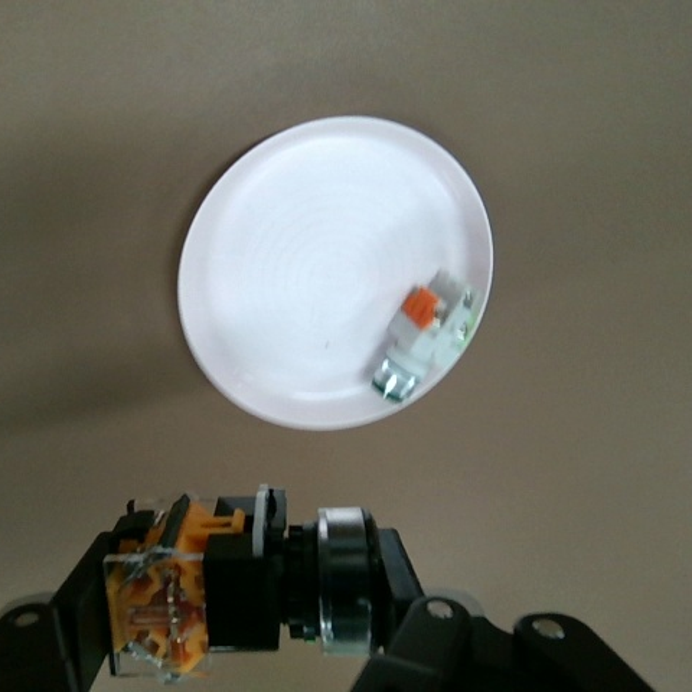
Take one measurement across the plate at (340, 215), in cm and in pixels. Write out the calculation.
Actual size ≈ 18.5 cm
Edge pixels: (335, 117), (335, 428)
Size in the image = 428 − 117 = 311 px
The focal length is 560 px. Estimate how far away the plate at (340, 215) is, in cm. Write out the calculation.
Distance from the camera = focal length × actual size / size in the image = 560 × 18.5 / 311 = 33.3 cm
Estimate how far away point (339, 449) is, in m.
0.387
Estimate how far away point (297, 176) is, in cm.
30.3
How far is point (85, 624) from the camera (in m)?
0.122
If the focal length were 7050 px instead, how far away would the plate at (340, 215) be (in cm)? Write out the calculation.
Distance from the camera = focal length × actual size / size in the image = 7050 × 18.5 / 311 = 419.4 cm
